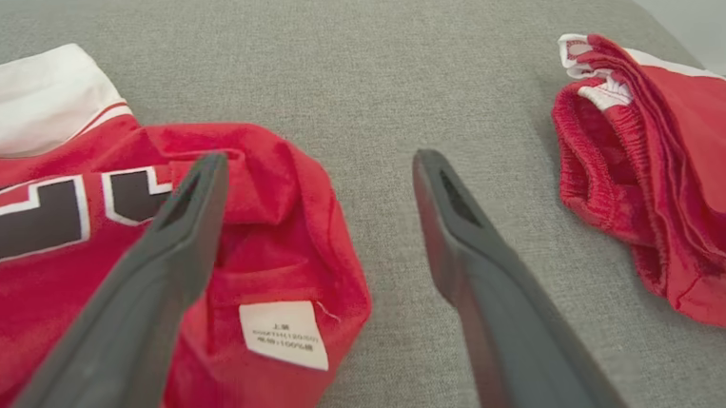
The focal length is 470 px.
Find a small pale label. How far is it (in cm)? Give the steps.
Position in the image: (283, 337)
Edges: (245, 340), (320, 334)
Apparent size = sqrt((320 - 245)^2 + (340 - 334)^2) = 75 px
Physical size: about 2.5 cm
Distance = focal length * physical size / apparent size = 470 * 2.5 / 75 = 15.7 cm
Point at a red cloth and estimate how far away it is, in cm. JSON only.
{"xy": [689, 177], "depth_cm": 19.9}
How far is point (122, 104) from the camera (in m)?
0.24
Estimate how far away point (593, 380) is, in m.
0.06
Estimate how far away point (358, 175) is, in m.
0.25
